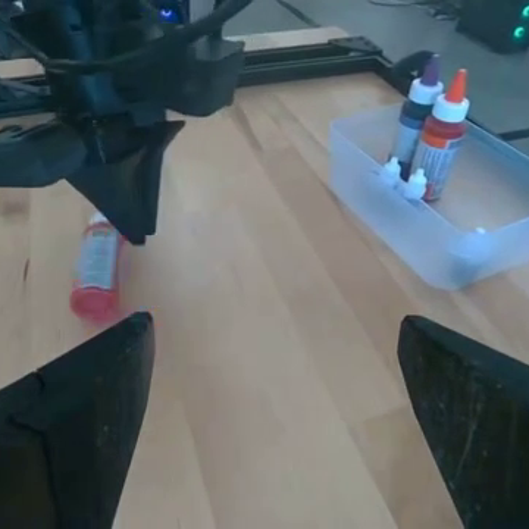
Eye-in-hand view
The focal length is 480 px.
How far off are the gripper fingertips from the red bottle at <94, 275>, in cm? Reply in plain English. Straight-line range from the fingertips to the red bottle at <94, 275>: 26.7 centimeters.
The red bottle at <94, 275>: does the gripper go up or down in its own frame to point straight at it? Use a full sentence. To aim directly at the red bottle at <94, 275>, the end effector must shift, in its own frame, down.
